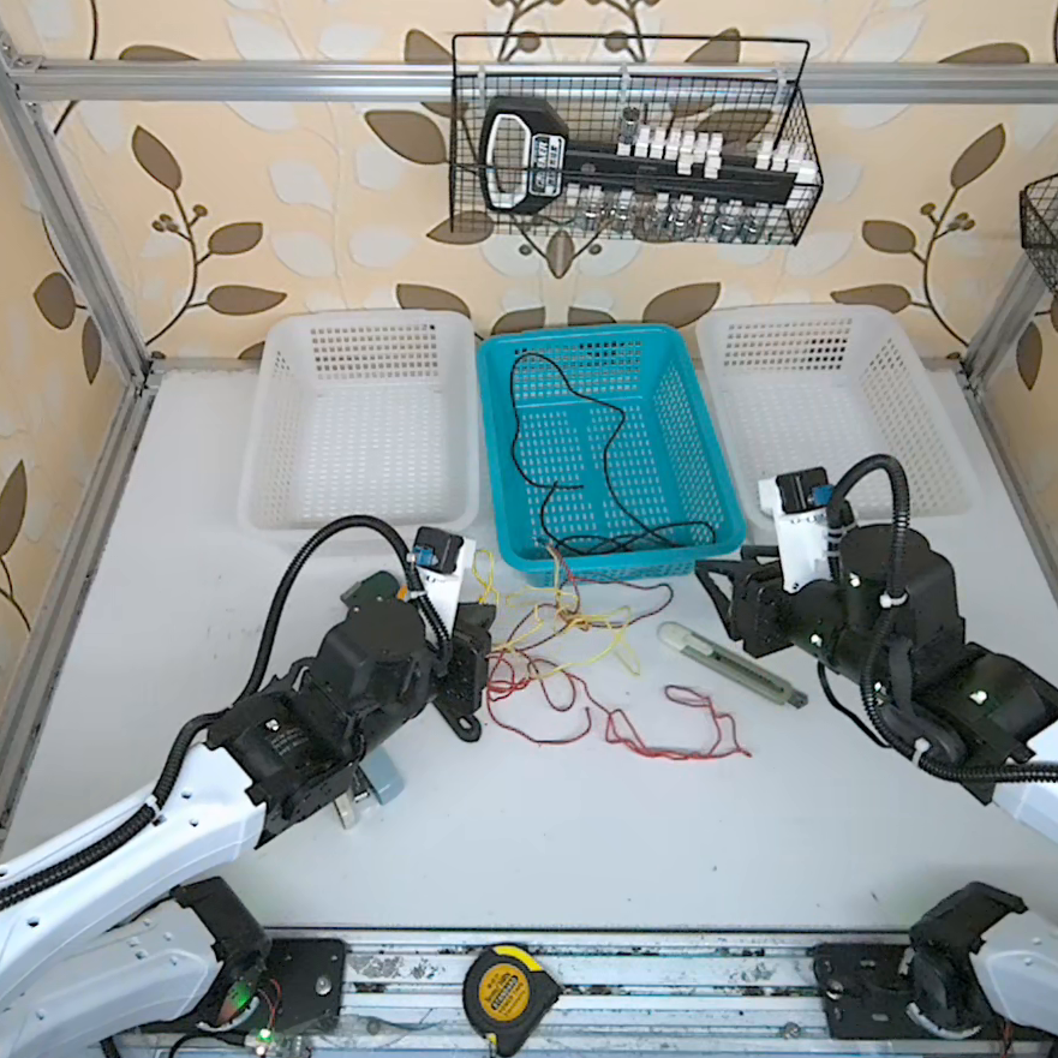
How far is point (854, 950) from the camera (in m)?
0.779
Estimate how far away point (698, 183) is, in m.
0.834
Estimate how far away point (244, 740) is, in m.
0.574
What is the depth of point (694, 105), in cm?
92.9
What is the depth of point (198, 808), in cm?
52.7
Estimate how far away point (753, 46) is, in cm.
91.5
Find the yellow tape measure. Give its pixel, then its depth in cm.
(506, 988), 72.5 cm
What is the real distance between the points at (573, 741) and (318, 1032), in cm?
33.1
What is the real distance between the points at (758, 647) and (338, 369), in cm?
69.6
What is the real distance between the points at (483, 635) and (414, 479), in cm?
43.2
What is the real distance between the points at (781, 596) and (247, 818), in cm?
41.2
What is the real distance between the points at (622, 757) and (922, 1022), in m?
0.317
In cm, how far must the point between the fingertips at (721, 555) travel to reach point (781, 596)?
10.4
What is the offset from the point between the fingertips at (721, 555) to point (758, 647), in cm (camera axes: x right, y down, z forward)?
0.7, 6.2, -9.1
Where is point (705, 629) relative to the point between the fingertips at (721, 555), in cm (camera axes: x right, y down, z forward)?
2.8, 10.2, 18.2
